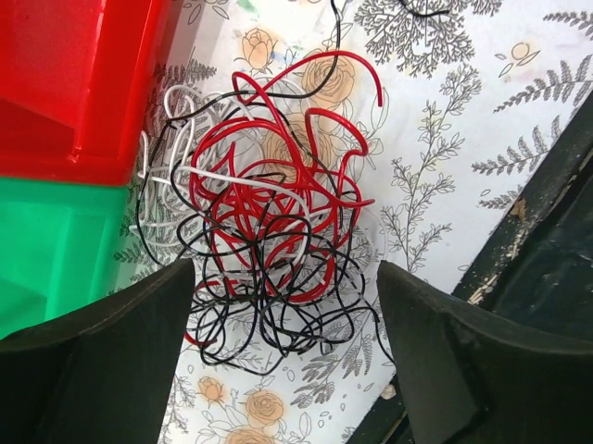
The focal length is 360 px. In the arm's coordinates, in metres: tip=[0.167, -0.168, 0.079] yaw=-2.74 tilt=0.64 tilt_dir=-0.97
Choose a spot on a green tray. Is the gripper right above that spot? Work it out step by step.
Green tray: pixel (35, 265)
Going straight down, the gripper lands at: (299, 238)
Gap right in the picture ≈ -0.182 m
Gap up in the picture ≈ -0.034 m
Picture right, in the arm's axes = (cos(yaw), sin(yaw)) = (cos(-2.74), sin(-2.74)) = (-0.920, -0.391)
Picture up, in the arm's axes = (-sin(yaw), cos(yaw)) = (0.391, -0.920)
Move = gap right × picture right + gap up × picture up = -0.182 × (-0.920, -0.391) + (-0.034) × (0.391, -0.920) = (0.154, 0.102) m
Goal = tip + move = (0.167, -0.168) + (0.154, 0.102) = (0.321, -0.066) m
Distance to move = √(0.154² + 0.102²) = 0.185 m
Lined up (within 0.02 m)? 0.185 ≥ 0.02, so no
